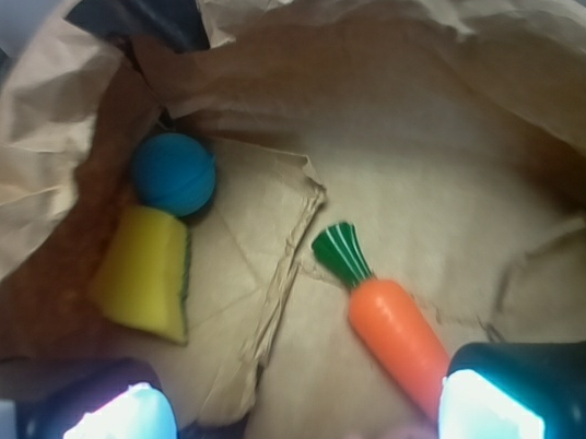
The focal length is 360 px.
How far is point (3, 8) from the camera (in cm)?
24.2
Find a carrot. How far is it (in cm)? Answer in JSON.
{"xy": [386, 319], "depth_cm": 16.2}
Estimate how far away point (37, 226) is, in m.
0.094
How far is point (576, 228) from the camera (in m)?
0.166
